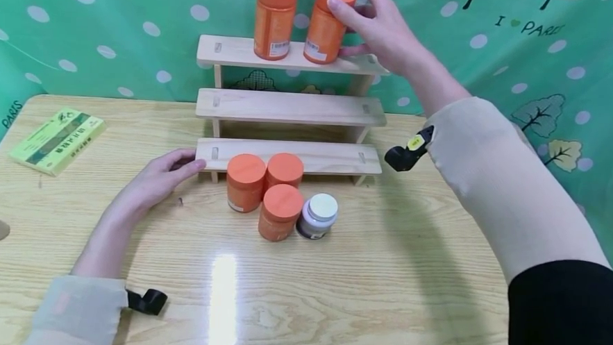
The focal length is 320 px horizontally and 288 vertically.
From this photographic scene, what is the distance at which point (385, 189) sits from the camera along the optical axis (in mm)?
582

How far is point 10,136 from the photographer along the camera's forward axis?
0.492m

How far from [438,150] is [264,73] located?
35.0 centimetres

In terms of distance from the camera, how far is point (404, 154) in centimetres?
36.8

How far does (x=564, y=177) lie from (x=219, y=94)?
2.188 ft

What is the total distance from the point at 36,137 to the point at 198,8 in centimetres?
34.4

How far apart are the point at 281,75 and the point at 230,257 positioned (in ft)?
1.167

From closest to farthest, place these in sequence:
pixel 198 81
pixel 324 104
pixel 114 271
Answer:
pixel 114 271, pixel 324 104, pixel 198 81

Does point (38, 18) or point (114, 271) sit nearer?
point (114, 271)

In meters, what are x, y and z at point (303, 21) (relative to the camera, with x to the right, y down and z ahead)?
(-0.004, -0.258, 0.486)

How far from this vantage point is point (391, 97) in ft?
2.100

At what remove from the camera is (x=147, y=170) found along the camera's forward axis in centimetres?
43.6

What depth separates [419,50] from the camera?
14.46 inches

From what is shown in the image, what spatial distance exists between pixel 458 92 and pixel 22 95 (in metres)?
0.716

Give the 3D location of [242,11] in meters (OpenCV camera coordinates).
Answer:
(-0.094, -0.263, 0.458)

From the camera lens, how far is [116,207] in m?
0.379

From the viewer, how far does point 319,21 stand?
1.410 feet

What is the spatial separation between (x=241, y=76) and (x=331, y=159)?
0.764ft

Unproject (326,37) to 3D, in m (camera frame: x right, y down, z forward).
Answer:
(0.028, -0.209, 0.444)

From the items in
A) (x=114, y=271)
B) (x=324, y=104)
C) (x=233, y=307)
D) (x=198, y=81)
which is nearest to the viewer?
(x=114, y=271)

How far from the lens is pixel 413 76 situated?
1.247 ft

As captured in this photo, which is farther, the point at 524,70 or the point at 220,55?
the point at 524,70

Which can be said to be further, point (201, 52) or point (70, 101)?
point (70, 101)
